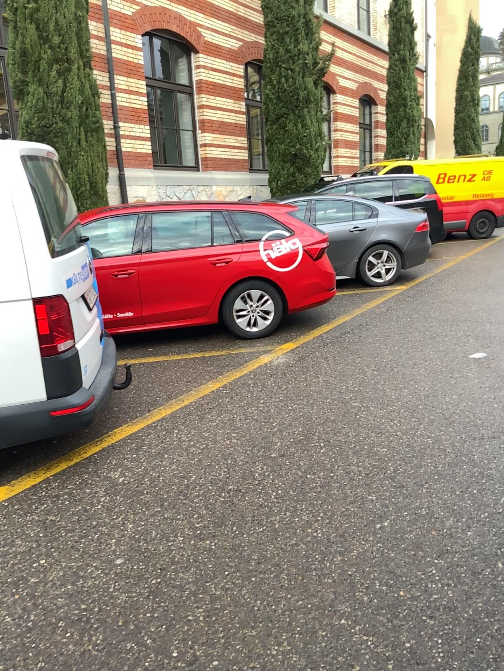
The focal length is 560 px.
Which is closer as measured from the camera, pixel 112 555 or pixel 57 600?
pixel 57 600

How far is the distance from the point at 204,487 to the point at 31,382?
1083mm

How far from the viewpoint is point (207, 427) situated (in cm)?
374

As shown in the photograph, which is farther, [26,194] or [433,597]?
[26,194]

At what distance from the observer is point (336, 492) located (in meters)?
2.85

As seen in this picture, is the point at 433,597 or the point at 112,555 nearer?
the point at 433,597

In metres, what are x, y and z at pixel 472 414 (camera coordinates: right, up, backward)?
(1.47, -0.57, -3.69)

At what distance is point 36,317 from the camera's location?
292 cm

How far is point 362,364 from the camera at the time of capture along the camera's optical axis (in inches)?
191

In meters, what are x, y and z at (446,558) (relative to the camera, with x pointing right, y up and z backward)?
(0.81, -0.96, -2.31)

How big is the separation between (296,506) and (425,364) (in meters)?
2.41

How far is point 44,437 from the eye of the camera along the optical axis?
11.9ft

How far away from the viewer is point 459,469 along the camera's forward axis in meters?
3.01

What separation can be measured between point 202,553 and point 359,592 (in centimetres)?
70

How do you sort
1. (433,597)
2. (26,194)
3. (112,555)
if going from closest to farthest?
(433,597), (112,555), (26,194)

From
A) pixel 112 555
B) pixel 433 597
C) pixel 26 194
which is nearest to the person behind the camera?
pixel 433 597

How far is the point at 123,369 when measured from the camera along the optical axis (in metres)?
4.98

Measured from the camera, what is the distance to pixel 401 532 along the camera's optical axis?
8.22 ft

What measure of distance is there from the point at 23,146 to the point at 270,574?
8.01 feet

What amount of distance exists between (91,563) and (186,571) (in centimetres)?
43

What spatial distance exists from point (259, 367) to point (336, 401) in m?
1.01

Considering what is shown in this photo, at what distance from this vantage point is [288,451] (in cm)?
334

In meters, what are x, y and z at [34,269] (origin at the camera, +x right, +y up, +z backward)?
(-1.13, 0.30, -2.89)
